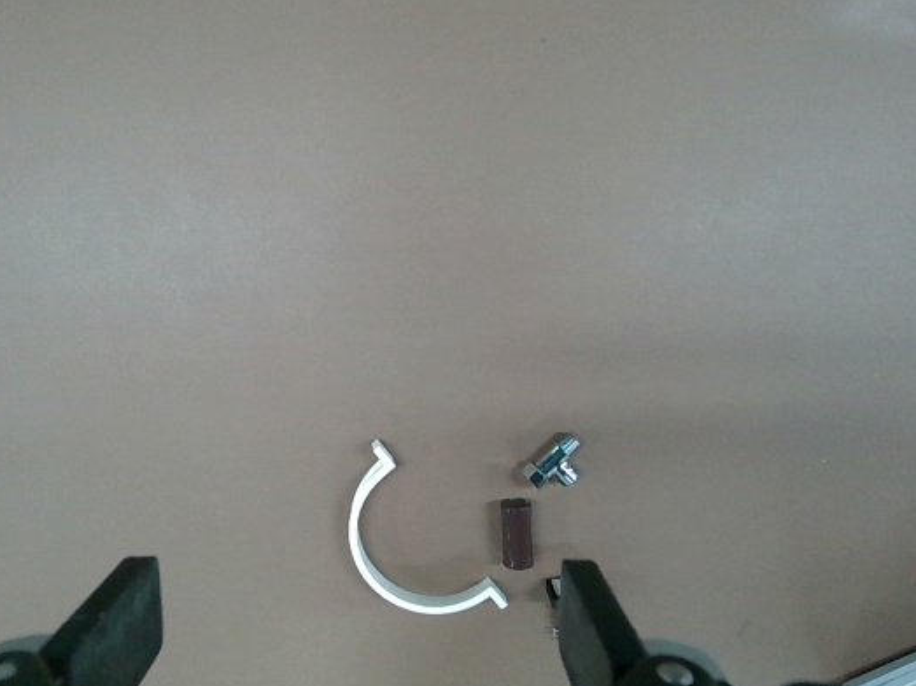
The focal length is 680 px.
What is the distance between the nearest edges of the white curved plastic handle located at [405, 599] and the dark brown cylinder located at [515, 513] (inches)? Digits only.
1
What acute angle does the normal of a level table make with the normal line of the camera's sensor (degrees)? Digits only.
7
